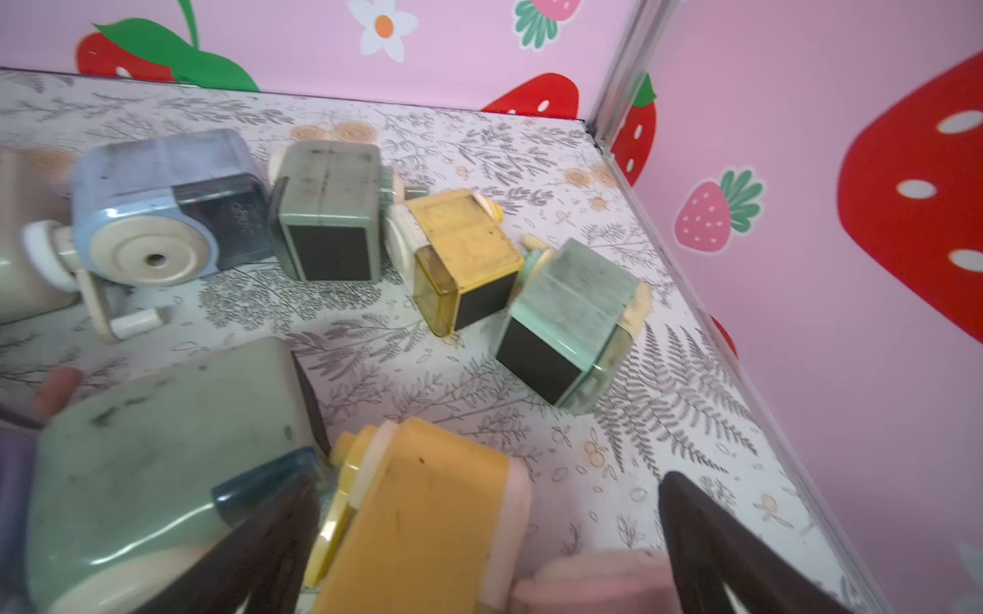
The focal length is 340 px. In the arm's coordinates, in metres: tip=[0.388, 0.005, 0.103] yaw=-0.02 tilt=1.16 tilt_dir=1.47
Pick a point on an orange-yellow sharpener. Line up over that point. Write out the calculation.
Orange-yellow sharpener: at (425, 520)
Where the gripper would land: (464, 529)
Gap right in the image ≈ -0.015 m
Gap up in the image ≈ 0.002 m
Image right, in the arm's axes = (cos(yaw), sin(yaw)) = (cos(-0.02), sin(-0.02)) = (1.000, -0.020)
Image up, in the arm's axes = (-sin(yaw), cos(yaw)) = (0.020, 1.000)
Move = gap right × image right + gap up × image up = -0.015 × (1.000, -0.020) + 0.002 × (0.020, 1.000) = (-0.015, 0.002) m
Goal = tip + move = (0.388, 0.005) + (-0.015, 0.002) = (0.373, 0.007) m
Length of the move = √((-0.015)² + 0.002²) = 0.015 m
Lined up before moving (within 0.02 m)? 0.015 < 0.02, so yes
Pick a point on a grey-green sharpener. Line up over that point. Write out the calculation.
Grey-green sharpener: at (160, 452)
Where the gripper would land: (464, 529)
Gap right in the image ≈ -0.105 m
Gap up in the image ≈ 0.014 m
Image right, in the arm's axes = (cos(yaw), sin(yaw)) = (cos(-0.02), sin(-0.02)) = (1.000, -0.020)
Image up, in the arm's axes = (-sin(yaw), cos(yaw)) = (0.020, 1.000)
Move = gap right × image right + gap up × image up = -0.105 × (1.000, -0.020) + 0.014 × (0.020, 1.000) = (-0.105, 0.016) m
Goal = tip + move = (0.388, 0.005) + (-0.105, 0.016) = (0.283, 0.021) m
Length of the move = √((-0.105)² + 0.016²) = 0.106 m
Lined up before moving (within 0.02 m)? 0.106 ≥ 0.02, so no
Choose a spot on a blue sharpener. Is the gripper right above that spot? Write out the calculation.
Blue sharpener: at (160, 213)
Where the gripper would land: (464, 529)
Gap right in the image ≈ -0.165 m
Gap up in the image ≈ 0.121 m
Image right, in the arm's axes = (cos(yaw), sin(yaw)) = (cos(-0.02), sin(-0.02)) = (1.000, -0.020)
Image up, in the arm's axes = (-sin(yaw), cos(yaw)) = (0.020, 1.000)
Move = gap right × image right + gap up × image up = -0.165 × (1.000, -0.020) + 0.121 × (0.020, 1.000) = (-0.163, 0.124) m
Goal = tip + move = (0.388, 0.005) + (-0.163, 0.124) = (0.225, 0.129) m
Length of the move = √((-0.163)² + 0.124²) = 0.205 m
Lined up (within 0.02 m)? 0.205 ≥ 0.02, so no
